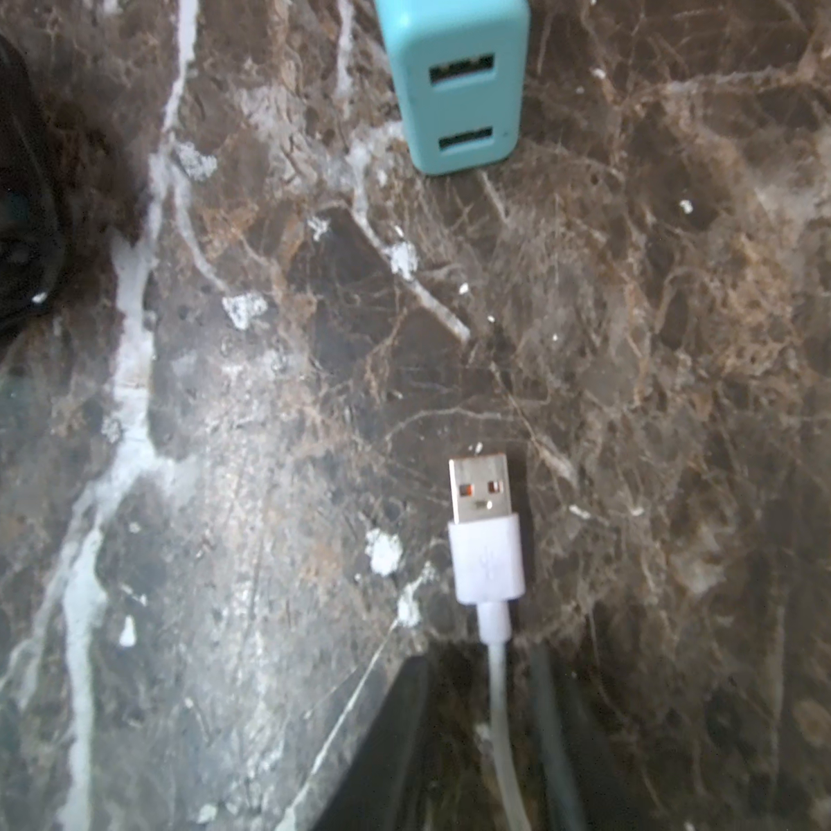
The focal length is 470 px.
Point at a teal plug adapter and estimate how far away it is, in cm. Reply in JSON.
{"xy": [457, 44], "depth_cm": 8.3}
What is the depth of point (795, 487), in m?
0.10
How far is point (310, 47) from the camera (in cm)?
12.1
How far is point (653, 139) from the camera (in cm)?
11.7
